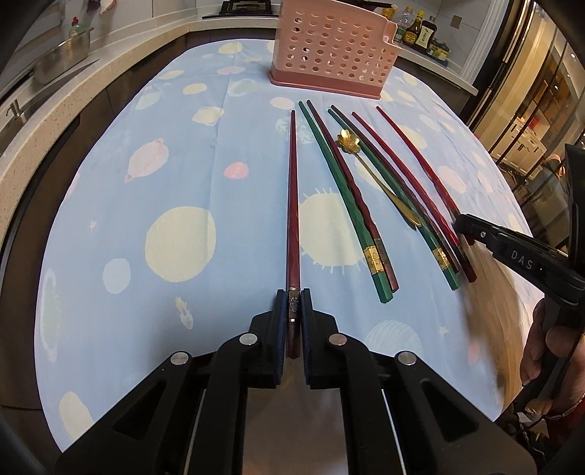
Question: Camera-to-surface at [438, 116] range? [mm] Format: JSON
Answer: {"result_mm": 343}

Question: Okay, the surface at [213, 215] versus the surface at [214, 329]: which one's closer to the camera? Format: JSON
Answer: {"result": "surface at [214, 329]"}

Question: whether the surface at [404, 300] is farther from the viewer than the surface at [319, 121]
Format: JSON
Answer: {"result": false}

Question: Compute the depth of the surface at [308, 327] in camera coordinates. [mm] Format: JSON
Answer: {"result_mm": 84}

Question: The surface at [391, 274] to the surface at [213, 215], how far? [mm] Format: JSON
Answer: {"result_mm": 129}

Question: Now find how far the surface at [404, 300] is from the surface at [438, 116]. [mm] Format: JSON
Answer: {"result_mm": 421}

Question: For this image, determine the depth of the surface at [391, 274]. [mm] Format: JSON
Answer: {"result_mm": 144}

